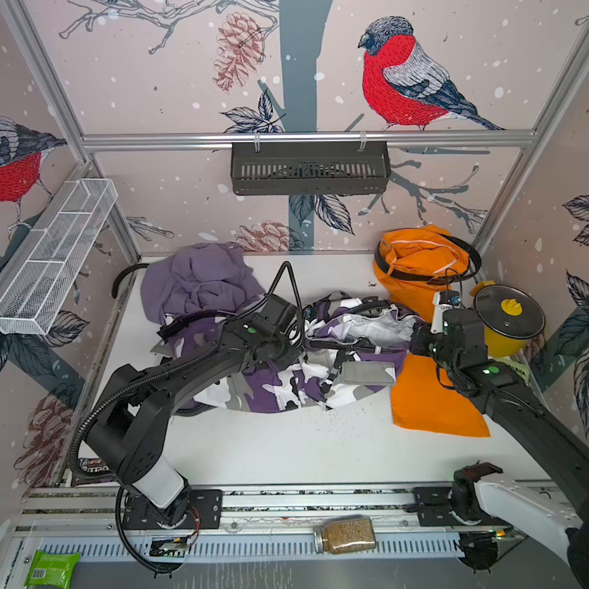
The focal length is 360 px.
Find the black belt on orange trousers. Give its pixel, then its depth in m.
(459, 276), 1.128 m
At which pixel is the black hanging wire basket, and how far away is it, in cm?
(257, 169), 95.8 cm
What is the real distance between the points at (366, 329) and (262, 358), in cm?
41.0
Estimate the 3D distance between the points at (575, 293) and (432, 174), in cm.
47.6
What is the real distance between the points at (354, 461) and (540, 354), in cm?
58.4
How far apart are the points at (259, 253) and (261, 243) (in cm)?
4.2
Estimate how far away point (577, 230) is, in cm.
79.4
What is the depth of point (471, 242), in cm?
124.1
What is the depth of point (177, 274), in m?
1.10
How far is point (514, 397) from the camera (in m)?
0.53
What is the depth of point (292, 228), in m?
1.21
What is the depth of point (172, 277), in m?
1.10
